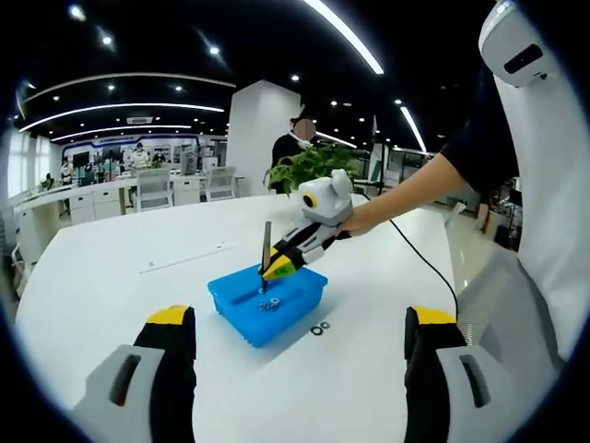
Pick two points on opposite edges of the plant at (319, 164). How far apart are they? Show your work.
Physical span ≈ 38.9 cm
Edges: (264, 178), (354, 156)
Apparent span = sqrt((354 - 264)^2 + (178 - 156)^2) = 93 px
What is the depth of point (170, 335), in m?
0.06
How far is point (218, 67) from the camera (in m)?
2.45
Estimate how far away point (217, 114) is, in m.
4.54
